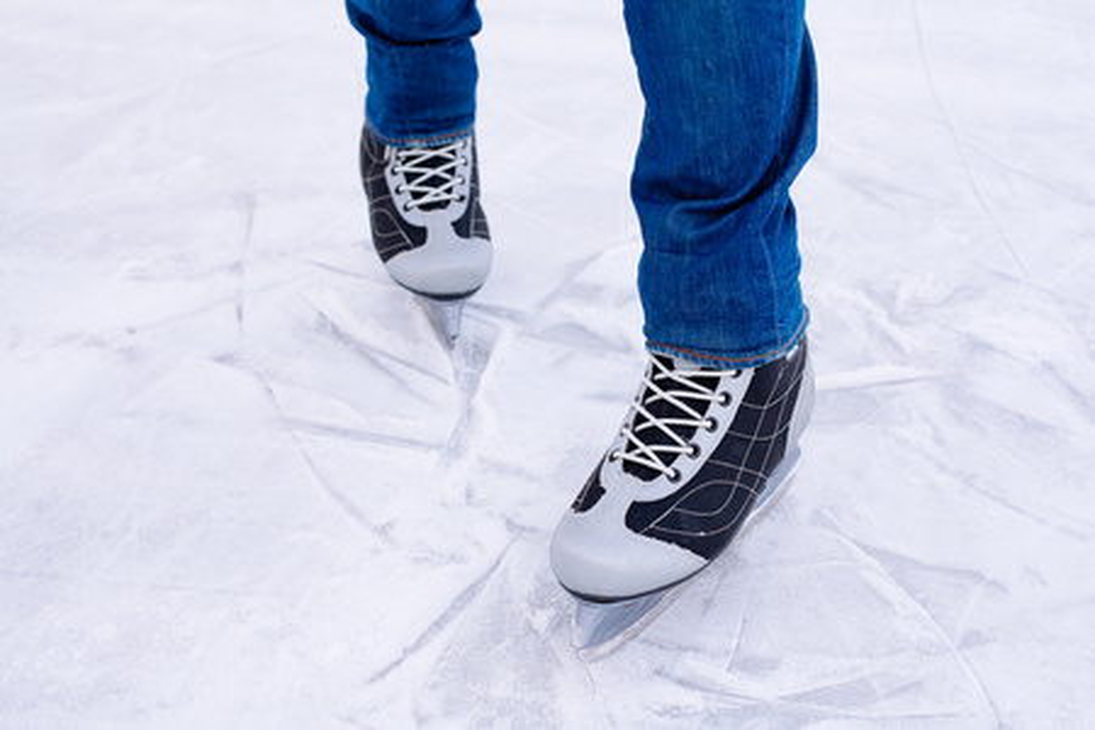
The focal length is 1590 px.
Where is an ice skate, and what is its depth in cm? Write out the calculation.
Location: (677, 490)
Endpoints: (575, 643), (804, 339)
Apparent span = √((804 − 575)² + (643 − 339)²) = 381 px
Actual span ≈ 24.9 cm
Distance from the camera = focal length × actual span / apparent span = 1590 × 24.9 / 381 = 103.9 cm
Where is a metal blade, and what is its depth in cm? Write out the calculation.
Location: (648, 607)
Endpoints: (580, 653), (799, 456)
Apparent span = √((799 − 580)² + (653 − 456)²) = 295 px
Actual span ≈ 19.1 cm
Distance from the camera = focal length × actual span / apparent span = 1590 × 19.1 / 295 = 102.9 cm
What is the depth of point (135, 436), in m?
1.21
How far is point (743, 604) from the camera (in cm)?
106.4
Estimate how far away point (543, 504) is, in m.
1.15
